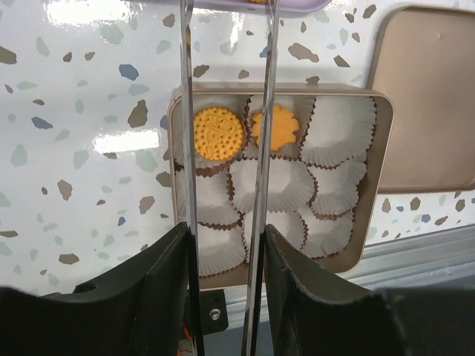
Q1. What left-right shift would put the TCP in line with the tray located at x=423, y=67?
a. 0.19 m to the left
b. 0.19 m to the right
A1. b

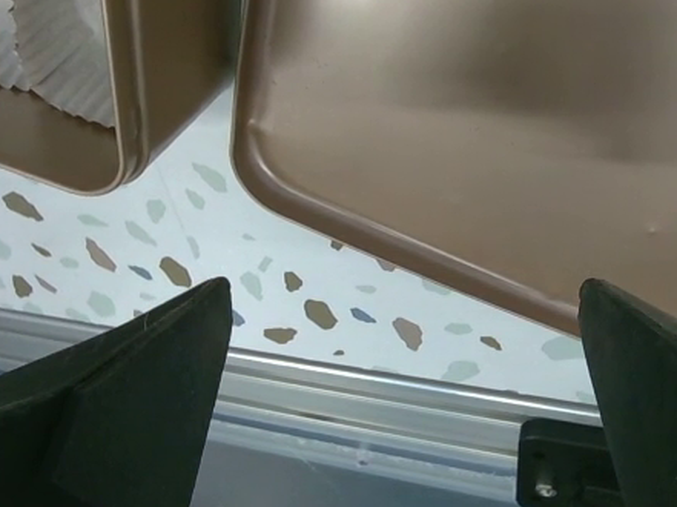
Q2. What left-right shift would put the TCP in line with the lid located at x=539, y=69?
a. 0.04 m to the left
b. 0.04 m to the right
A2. b

